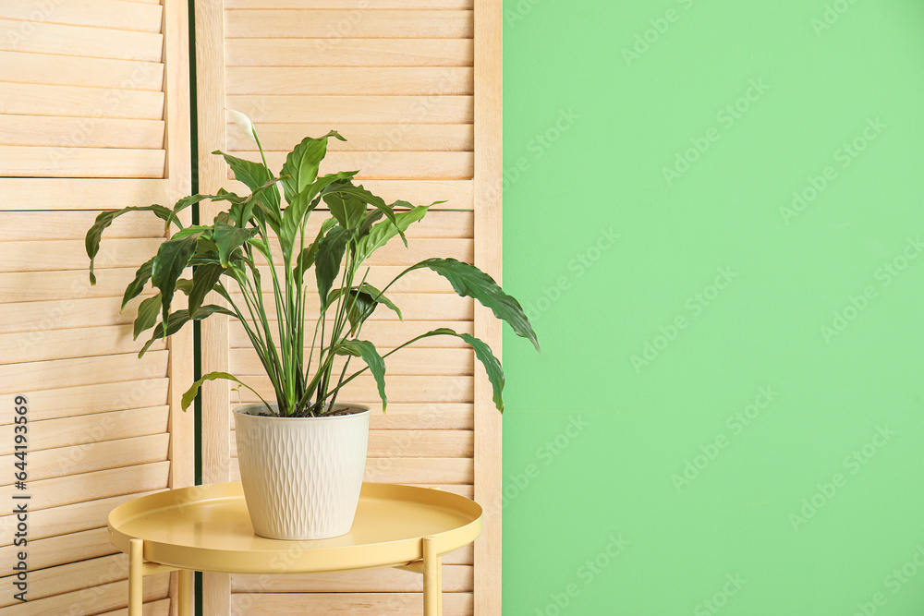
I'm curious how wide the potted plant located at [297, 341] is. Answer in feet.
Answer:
1.6
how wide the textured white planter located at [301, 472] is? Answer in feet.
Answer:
0.6
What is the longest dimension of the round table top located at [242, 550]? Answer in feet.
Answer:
1.4
